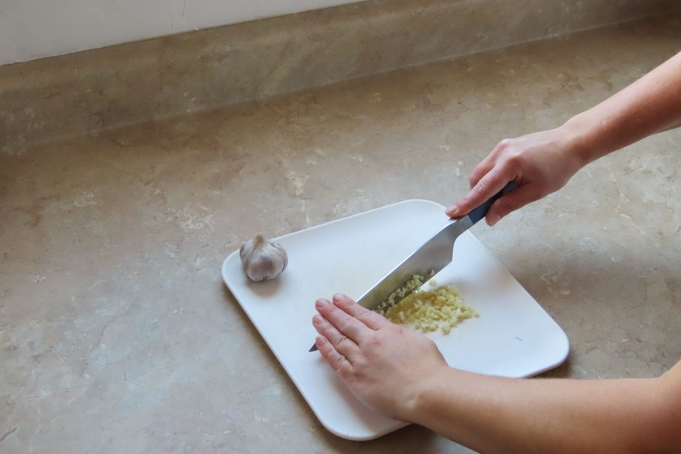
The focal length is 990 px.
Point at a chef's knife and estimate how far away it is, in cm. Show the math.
Pixel: (426, 256)
Edges: (310, 350), (514, 183)
Size in the image = √((514 − 310)² + (350 − 183)²) = 264 px
Actual size ≈ 28.3 cm
Distance from the camera = focal length × actual size / size in the image = 990 × 28.3 / 264 = 106.1 cm
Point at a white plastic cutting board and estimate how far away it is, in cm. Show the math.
Pixel: (358, 271)
Edges: (230, 290), (562, 331)
Size in the image = √((562 − 230)² + (331 − 290)²) = 335 px
Actual size ≈ 35.7 cm
Distance from the camera = focal length × actual size / size in the image = 990 × 35.7 / 335 = 105.5 cm
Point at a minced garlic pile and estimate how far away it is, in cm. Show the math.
Pixel: (427, 307)
Edges: (379, 305), (479, 313)
Size in the image = √((479 − 379)² + (313 − 305)²) = 100 px
Actual size ≈ 10.6 cm
Distance from the camera = focal length × actual size / size in the image = 990 × 10.6 / 100 = 104.9 cm
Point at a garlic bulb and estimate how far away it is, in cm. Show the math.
Pixel: (262, 259)
Edges: (239, 252), (287, 264)
Size in the image = √((287 − 239)² + (264 − 252)²) = 49 px
Actual size ≈ 5.3 cm
Distance from the camera = focal length × actual size / size in the image = 990 × 5.3 / 49 = 107.1 cm
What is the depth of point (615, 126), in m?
1.090
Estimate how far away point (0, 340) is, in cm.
99.3
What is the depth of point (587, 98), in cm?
134.6
